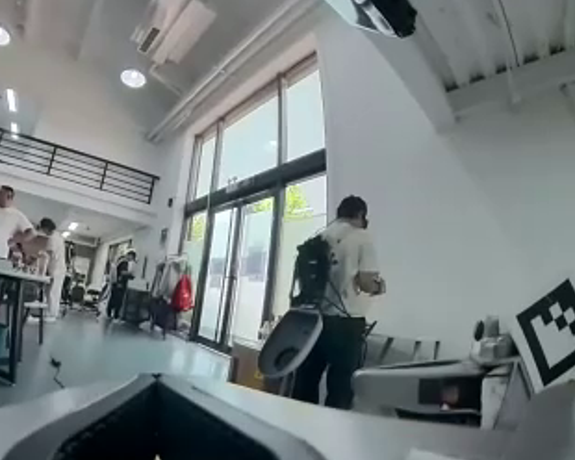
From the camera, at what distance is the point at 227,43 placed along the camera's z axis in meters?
4.86

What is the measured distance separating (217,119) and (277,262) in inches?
141.84

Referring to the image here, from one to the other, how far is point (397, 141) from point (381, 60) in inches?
41.17

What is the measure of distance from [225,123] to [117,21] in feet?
10.28

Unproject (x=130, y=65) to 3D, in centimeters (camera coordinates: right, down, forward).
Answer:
(-323.1, -393.1, 526.4)

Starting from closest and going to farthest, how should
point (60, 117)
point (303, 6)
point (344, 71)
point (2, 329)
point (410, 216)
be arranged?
point (2, 329), point (410, 216), point (344, 71), point (303, 6), point (60, 117)

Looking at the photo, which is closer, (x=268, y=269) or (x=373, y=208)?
(x=373, y=208)

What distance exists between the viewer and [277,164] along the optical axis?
4.29m

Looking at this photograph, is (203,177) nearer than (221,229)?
No

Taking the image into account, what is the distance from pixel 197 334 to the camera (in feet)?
14.63

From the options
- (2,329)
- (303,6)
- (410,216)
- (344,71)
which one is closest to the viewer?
(2,329)

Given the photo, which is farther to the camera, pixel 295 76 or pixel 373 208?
pixel 295 76

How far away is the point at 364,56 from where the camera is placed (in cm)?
327.8

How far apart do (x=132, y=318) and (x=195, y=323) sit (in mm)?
1659

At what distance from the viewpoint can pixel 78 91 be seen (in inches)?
200.74

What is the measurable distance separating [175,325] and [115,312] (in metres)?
1.58

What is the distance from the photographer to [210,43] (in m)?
4.80

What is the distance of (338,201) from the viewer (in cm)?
316.3

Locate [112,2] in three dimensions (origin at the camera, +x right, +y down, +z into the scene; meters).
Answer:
(-2.841, -4.571, 3.870)

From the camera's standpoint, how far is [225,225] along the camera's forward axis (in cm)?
478.2

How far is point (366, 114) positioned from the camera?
123.69 inches

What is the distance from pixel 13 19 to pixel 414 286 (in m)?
8.23

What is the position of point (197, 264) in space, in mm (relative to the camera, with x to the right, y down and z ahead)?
(-1609, 639, 4999)
